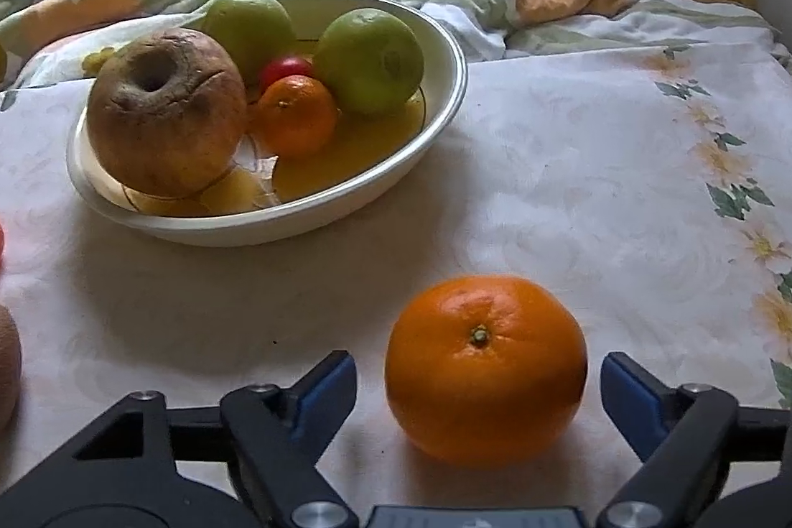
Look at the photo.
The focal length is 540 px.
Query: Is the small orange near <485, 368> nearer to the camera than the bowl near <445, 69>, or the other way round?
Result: small orange
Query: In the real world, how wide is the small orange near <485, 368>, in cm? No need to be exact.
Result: 5
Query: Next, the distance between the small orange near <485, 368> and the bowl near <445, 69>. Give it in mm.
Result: 168
